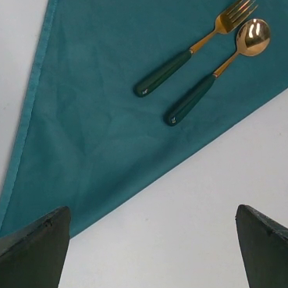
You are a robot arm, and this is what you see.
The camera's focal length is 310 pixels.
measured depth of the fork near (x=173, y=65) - 354 millimeters
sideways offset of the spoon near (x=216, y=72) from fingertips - 77 millimeters right
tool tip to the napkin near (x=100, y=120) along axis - 173 millimeters
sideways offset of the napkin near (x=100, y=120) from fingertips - 57 millimeters left
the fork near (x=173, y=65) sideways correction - 23 millimeters right
